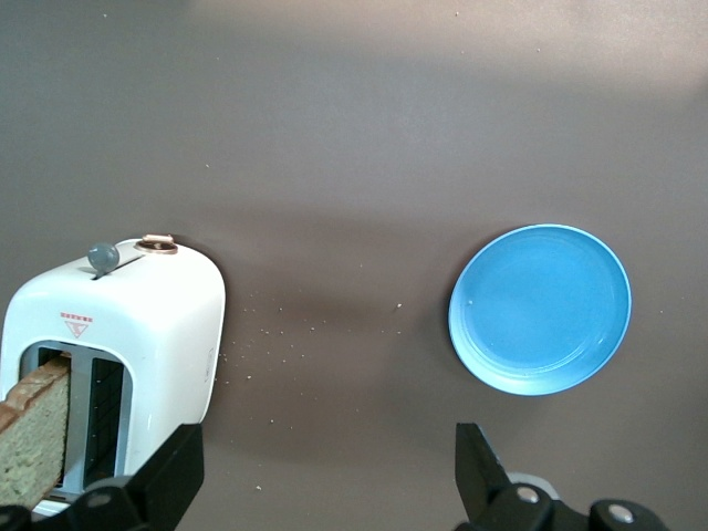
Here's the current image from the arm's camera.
If a crop mistakenly cut the brown wholegrain bread slice at [35, 406] out of the photo, which half was kept, right or left? right
Sorting by position in the frame with the lowest in the image listed first, which of the toaster at [136, 321] or the brown wholegrain bread slice at [35, 406] comes first? the brown wholegrain bread slice
If you stood behind the camera looking the way it points, which hand would be on the side of the brown wholegrain bread slice at [35, 406]: left or right? left
